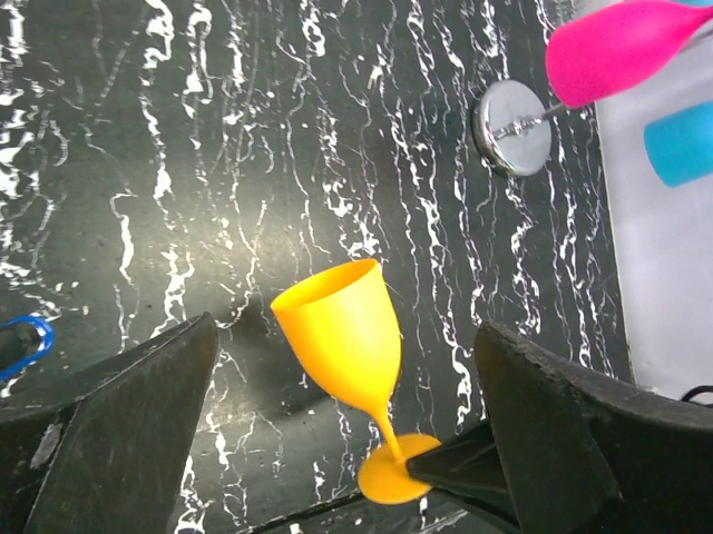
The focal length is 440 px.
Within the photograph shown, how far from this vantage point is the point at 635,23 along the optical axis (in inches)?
14.55

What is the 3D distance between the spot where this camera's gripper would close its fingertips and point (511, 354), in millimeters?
57

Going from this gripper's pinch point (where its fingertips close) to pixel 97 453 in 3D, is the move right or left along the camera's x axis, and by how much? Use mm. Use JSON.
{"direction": "left", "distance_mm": 45}

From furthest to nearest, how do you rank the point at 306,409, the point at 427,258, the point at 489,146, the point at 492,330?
the point at 489,146
the point at 427,258
the point at 306,409
the point at 492,330

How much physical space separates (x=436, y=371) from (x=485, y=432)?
22.3 cm

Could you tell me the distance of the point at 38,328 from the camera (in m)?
0.350

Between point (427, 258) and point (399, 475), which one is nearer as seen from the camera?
point (399, 475)

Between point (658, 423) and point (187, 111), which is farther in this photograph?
point (187, 111)

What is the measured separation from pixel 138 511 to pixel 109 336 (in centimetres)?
33.1

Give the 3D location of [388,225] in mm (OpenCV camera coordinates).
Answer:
(48, -54, 532)

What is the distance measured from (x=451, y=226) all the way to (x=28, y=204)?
461mm

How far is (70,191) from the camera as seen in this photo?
0.378 m

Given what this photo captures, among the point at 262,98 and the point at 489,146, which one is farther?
the point at 489,146

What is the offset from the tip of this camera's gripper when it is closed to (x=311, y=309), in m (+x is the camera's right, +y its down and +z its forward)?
(-0.022, 0.007, 0.131)

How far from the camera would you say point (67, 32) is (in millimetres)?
387

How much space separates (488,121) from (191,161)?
1.318ft

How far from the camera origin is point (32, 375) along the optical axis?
1.165 feet

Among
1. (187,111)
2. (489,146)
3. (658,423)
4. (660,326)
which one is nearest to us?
(658,423)

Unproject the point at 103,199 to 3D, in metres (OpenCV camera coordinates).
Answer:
(-0.221, -0.063, 0.390)

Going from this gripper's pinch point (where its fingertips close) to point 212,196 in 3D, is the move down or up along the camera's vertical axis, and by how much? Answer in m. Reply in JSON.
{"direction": "up", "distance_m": 0.093}

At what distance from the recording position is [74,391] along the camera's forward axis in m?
0.084

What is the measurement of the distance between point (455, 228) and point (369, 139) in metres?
0.164

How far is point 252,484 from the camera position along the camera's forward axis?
43.1cm

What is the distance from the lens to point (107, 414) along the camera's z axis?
0.084 m

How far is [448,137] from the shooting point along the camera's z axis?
1.937 feet

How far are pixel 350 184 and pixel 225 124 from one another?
5.99 inches

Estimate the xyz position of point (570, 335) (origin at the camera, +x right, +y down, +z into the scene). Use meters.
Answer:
(0.347, 0.102, 0.677)
